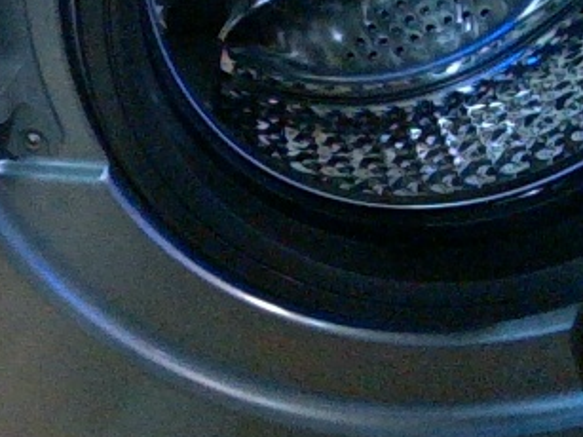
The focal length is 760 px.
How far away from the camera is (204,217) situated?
398 millimetres

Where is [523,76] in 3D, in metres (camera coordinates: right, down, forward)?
(0.224, -0.139, 0.769)

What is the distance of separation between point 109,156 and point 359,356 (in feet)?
0.615

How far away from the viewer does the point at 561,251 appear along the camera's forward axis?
17.31 inches

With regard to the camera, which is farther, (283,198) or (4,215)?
(283,198)

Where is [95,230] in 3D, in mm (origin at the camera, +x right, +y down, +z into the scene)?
(-102, 7, 389)

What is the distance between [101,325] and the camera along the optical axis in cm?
41.9

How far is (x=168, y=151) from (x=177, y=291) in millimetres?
85

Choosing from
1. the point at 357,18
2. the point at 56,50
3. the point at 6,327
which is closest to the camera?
the point at 56,50

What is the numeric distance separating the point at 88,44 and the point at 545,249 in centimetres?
27.6

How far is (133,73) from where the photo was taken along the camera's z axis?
13.65 inches

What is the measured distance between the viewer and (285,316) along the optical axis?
0.432m

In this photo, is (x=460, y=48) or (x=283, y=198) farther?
(x=460, y=48)

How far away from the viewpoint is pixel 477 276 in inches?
17.28

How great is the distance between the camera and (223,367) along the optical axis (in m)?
0.450

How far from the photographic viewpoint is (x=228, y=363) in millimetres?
450

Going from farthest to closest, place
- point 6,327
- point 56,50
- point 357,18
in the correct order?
point 357,18 > point 6,327 > point 56,50

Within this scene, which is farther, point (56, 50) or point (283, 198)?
point (283, 198)

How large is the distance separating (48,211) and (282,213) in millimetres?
135

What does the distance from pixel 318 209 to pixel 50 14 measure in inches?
8.13

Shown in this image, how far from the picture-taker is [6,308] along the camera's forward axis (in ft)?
1.345

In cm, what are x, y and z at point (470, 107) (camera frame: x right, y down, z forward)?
(17.2, -10.9, 76.2)

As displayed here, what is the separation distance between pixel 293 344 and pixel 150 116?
0.161m
